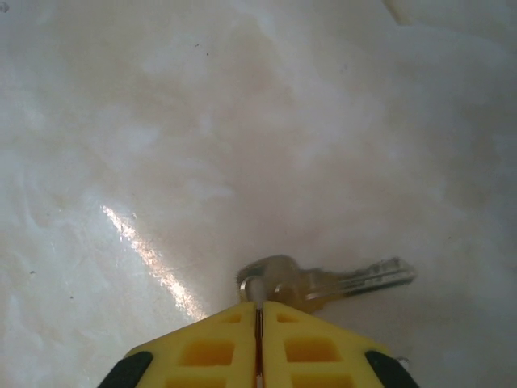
> I'd like to know the distance between pixel <398, 334> and the plain metal key at <348, 283>.
0.021 m
> I'd like to know the distance between pixel <393, 237> and pixel <21, 326>.
0.126 m
> I'd like to know the distance between pixel <342, 72> and pixel <220, 103>.
0.039 m
> I'd like to know the distance between pixel <379, 320> and pixel <65, 295>.
0.102 m
> Can you tell how far the plain metal key at <348, 283> is from the camera?
0.096 m
> For this image, determine the depth of pixel <65, 295>.
0.106 m
> What's the depth to pixel <21, 326>?
0.108 m
> At what distance from the camera does pixel <220, 103> appear?
0.101 m
